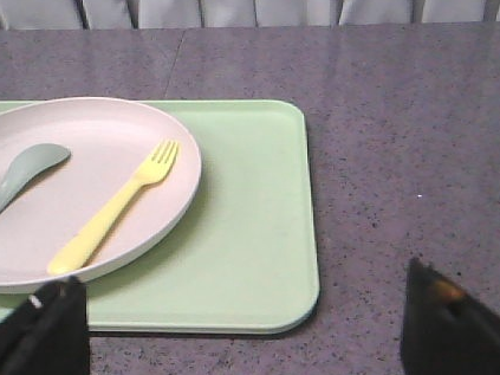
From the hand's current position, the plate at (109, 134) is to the left.
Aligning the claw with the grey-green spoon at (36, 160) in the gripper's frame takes 16.4 cm to the left and 9.7 cm down.
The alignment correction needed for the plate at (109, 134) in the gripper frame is 11.3 cm to the left and 9.0 cm down.
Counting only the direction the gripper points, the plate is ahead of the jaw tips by 39.3 cm.
